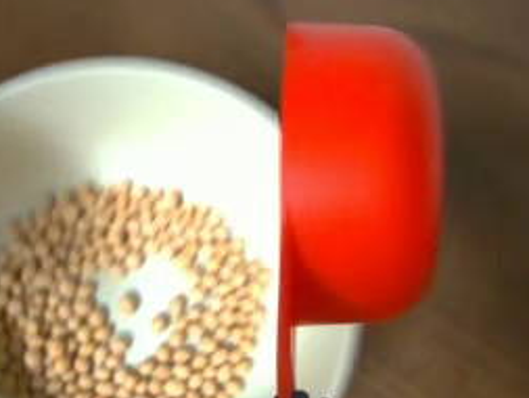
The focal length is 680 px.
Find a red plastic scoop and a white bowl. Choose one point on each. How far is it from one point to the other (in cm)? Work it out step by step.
Red plastic scoop: at (362, 151), depth ≈ 9.8 cm
White bowl: at (107, 120), depth ≈ 26.2 cm
Difference in the image plane ≈ 8.5 cm
Depth difference = 26.2 - 9.8 = 16.4 cm
Total distance = √(difference in the image plane² + depth difference²) = √(8.5² + 16.4²) = 18.5 cm
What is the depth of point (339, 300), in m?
0.102
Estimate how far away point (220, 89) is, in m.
0.248
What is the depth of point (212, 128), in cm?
25.9
